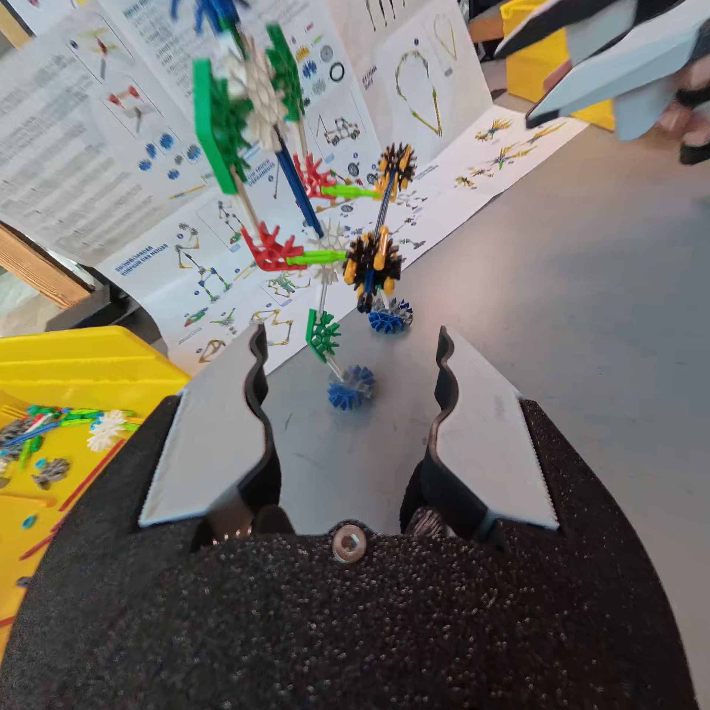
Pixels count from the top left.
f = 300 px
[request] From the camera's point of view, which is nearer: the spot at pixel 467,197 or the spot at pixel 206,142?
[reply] spot at pixel 206,142
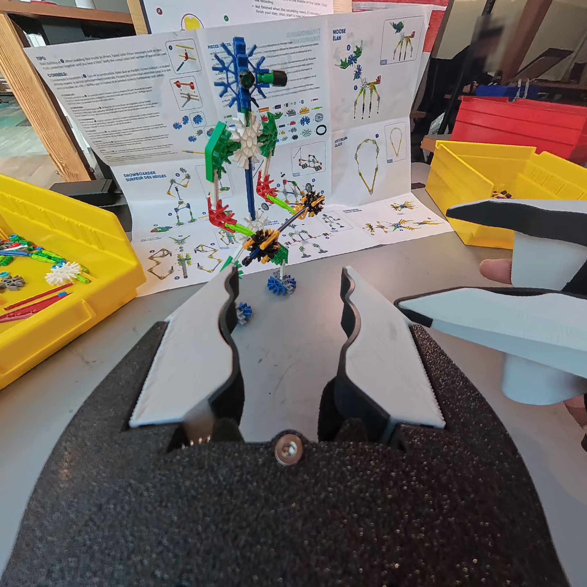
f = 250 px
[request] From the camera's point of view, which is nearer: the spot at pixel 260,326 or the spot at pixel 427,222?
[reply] spot at pixel 260,326
